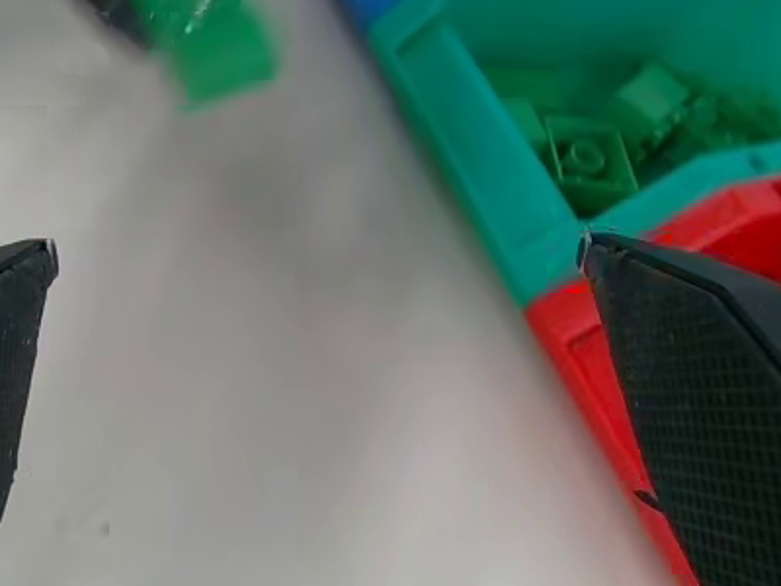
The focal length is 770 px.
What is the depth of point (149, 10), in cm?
24.6
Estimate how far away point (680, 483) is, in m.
0.080
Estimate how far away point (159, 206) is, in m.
0.262
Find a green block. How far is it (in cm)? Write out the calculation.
Pixel: (211, 41)
Opposite edges: (155, 48), (251, 3)
Apparent span = √((251 - 155)² + (48 - 3)²) = 106 px
True span ≈ 3.5 cm
Distance = focal length · true span / apparent span = 770 · 3.5 / 106 = 25.4 cm
